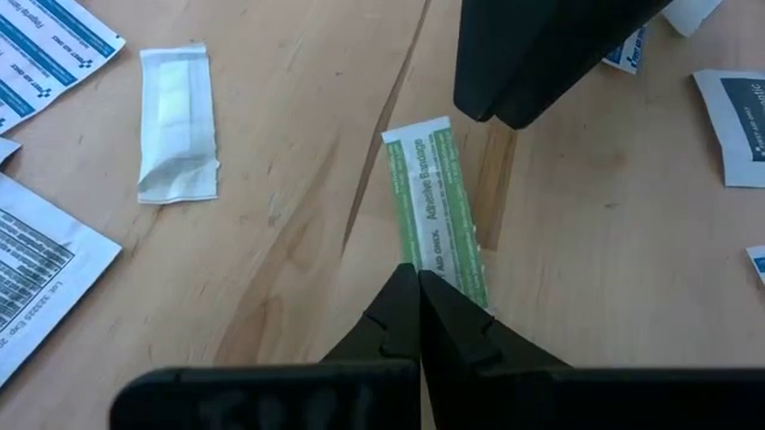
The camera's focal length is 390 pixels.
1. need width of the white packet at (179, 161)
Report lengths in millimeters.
22 mm.
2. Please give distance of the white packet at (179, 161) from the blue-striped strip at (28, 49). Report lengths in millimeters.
70 mm.
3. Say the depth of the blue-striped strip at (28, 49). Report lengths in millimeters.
130 mm.
